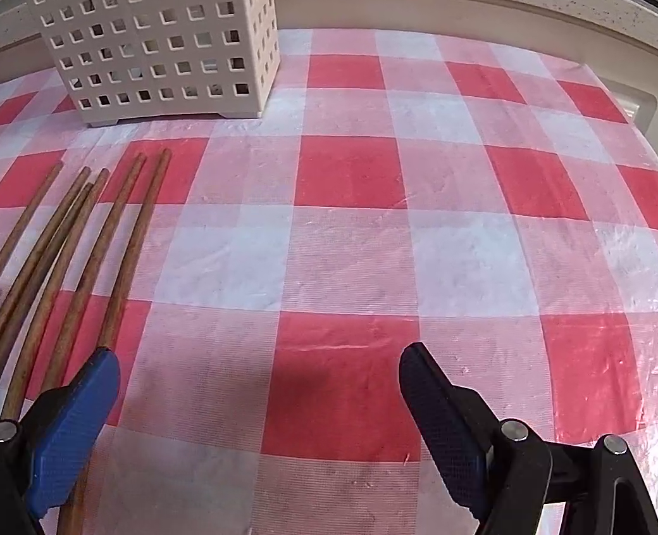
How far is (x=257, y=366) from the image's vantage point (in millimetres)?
144

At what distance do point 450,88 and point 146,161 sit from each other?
21.9 centimetres

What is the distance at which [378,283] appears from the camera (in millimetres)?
165

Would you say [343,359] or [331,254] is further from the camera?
[331,254]

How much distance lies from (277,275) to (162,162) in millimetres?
105

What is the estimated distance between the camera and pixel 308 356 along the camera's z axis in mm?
146

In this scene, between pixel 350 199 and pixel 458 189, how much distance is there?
0.194 ft

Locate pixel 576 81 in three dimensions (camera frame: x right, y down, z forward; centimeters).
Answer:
(24.5, -16.7, 28.6)

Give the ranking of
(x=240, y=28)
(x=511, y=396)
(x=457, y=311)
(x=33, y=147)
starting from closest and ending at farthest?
1. (x=511, y=396)
2. (x=457, y=311)
3. (x=240, y=28)
4. (x=33, y=147)

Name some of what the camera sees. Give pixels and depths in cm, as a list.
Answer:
- caddy (158, 21): 17.2 cm

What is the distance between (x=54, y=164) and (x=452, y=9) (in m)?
0.358

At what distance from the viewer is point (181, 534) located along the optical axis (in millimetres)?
105

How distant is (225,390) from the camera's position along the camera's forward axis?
0.451 ft

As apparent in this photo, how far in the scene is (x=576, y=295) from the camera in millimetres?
161

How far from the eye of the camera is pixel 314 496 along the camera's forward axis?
117 mm

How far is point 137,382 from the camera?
0.137m

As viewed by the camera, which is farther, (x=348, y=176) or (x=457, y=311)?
(x=348, y=176)

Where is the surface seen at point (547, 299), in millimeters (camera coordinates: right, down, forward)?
(102, 16, 160)
